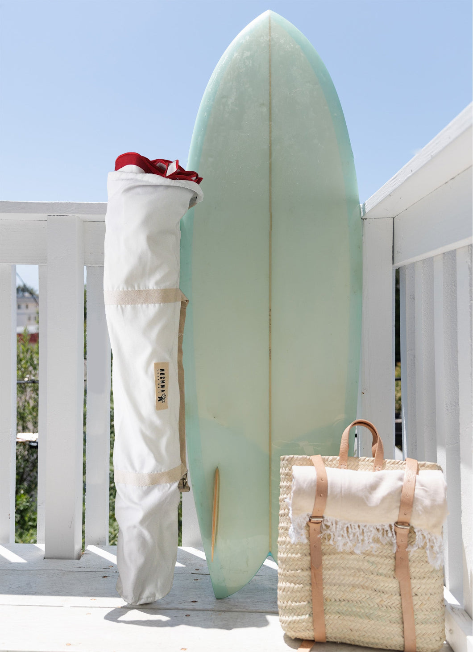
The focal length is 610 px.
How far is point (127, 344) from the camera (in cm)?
167.3
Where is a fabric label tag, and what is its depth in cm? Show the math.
Position in the image: (161, 385)
Edge pixels: (161, 362), (161, 409)
Apparent size = 409 - 362 = 47 px
Real size: about 12.6 cm
Depth = focal length * real size / apparent size = 610 * 12.6 / 47 = 163.5 cm
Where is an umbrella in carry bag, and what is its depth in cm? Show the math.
Position in the image: (146, 364)
Edge pixels: (146, 159), (146, 602)
Apparent size = 602 - 159 = 443 px
Real size: about 120.9 cm
Depth = focal length * real size / apparent size = 610 * 120.9 / 443 = 166.5 cm
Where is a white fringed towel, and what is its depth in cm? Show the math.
Position in the image: (369, 509)
Edge pixels: (289, 502), (446, 513)
Apparent size = sqrt((446 - 289)^2 + (513 - 502)^2) = 157 px
Real size: about 38.4 cm
Depth = focal length * real size / apparent size = 610 * 38.4 / 157 = 149.2 cm
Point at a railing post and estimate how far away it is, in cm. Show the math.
Position in the image: (466, 418)
Edge pixels: (464, 248), (471, 616)
Apparent size = sqrt((471 - 464)^2 + (616 - 248)^2) = 368 px
Real size: about 87.7 cm
Depth = focal length * real size / apparent size = 610 * 87.7 / 368 = 145.4 cm
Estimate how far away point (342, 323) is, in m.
1.90
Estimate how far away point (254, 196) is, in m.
1.92
